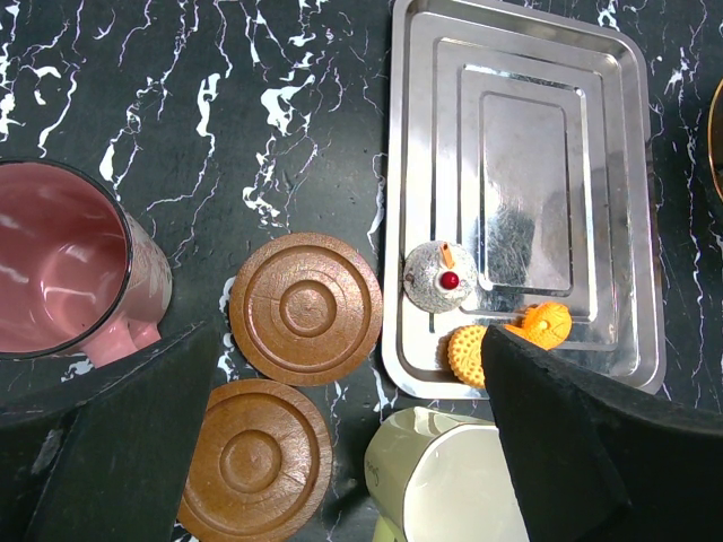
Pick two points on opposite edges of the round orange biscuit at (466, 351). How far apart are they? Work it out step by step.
Physical span ≈ 4.2 cm
Opposite edges: (465, 382), (467, 326)
Span in pixels = √((467 − 465)² + (382 − 326)²) = 56 px
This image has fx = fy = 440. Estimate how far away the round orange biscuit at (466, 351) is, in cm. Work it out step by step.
Distance = focal length × physical span ÷ span in pixels = 440 × 4.2 ÷ 56 = 33.0 cm
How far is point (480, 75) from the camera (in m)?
0.390
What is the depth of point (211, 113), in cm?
33.0
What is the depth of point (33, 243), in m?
0.256
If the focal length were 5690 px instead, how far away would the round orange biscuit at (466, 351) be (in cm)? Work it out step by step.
Distance = focal length × physical span ÷ span in pixels = 5690 × 4.2 ÷ 56 = 426.8 cm
